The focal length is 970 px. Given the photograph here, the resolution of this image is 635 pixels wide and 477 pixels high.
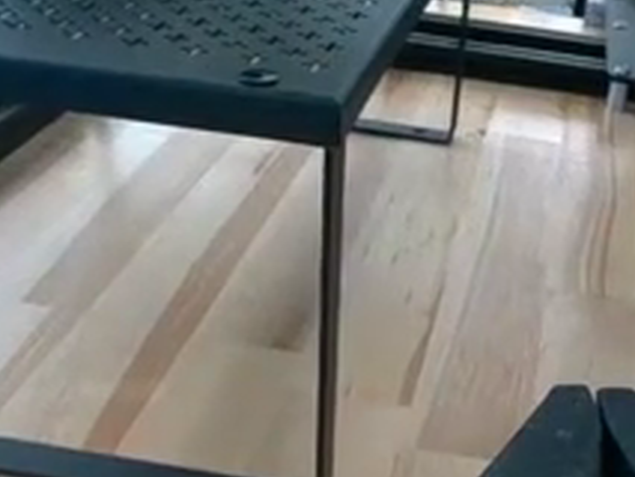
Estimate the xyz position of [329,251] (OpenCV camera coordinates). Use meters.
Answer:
(0.004, 0.004, 0.262)

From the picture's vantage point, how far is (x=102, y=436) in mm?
339

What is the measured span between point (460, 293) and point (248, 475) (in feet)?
0.46

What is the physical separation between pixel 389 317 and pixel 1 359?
0.477ft

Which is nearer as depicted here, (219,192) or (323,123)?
(323,123)

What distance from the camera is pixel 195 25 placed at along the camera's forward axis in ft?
0.93

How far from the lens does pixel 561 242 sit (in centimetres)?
46.4

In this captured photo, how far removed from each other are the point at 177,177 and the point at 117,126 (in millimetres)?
70

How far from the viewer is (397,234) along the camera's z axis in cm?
46.7

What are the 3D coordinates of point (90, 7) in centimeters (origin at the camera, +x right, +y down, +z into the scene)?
(-6.2, -6.5, 29.3)

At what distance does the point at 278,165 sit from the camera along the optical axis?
53.0 cm

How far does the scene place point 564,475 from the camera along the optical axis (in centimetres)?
7.8

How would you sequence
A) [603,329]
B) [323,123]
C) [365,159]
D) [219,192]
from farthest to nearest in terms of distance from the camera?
[365,159] > [219,192] > [603,329] > [323,123]

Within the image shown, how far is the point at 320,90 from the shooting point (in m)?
0.24

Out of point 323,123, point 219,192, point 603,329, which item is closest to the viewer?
point 323,123

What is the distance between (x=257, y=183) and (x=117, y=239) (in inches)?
3.33

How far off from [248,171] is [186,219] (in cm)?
5.8

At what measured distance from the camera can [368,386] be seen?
364 mm

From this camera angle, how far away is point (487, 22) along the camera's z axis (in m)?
0.69

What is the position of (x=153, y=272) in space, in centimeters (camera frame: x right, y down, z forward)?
(-6.7, 1.5, 43.2)

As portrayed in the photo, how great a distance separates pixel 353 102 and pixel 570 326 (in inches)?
7.67

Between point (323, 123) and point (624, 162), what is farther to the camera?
point (624, 162)
